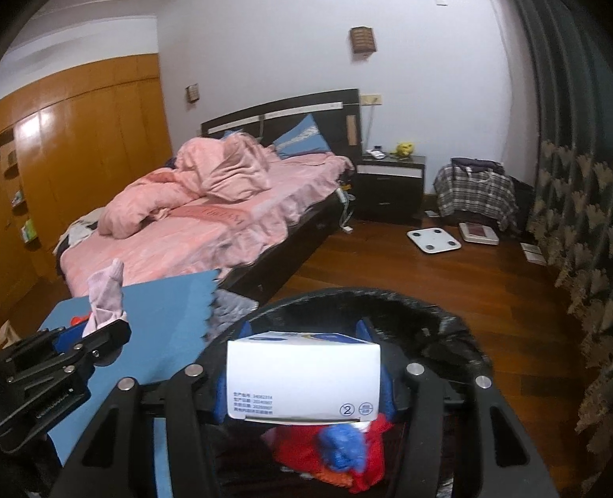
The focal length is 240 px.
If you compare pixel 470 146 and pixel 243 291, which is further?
pixel 470 146

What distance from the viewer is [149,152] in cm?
276.4

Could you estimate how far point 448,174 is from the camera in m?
1.42

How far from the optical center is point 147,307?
1.280 feet

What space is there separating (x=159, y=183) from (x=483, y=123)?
7.349 ft

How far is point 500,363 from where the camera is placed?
0.62m

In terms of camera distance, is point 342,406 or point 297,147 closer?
point 342,406

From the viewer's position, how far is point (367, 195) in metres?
1.69

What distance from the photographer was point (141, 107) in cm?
240.5

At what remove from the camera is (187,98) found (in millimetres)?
2503

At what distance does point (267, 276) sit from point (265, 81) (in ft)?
6.64

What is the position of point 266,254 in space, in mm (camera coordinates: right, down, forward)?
(-171, 23, 1039)

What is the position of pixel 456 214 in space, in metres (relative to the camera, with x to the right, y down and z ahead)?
(1.101, -0.267, 1.520)

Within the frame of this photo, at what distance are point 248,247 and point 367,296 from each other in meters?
0.71

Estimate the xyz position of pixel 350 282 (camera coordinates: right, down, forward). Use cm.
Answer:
(22.2, 16.7, 121.2)

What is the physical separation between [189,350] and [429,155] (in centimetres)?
198.2

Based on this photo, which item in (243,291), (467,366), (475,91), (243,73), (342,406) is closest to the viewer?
(342,406)

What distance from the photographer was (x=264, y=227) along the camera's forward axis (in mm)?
1058

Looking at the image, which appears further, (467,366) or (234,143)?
(234,143)

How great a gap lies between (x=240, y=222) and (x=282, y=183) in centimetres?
47.3

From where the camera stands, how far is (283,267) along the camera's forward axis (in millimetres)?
1198

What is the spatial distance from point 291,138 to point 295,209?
94.4cm

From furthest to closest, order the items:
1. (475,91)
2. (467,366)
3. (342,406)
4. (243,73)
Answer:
(243,73)
(475,91)
(467,366)
(342,406)
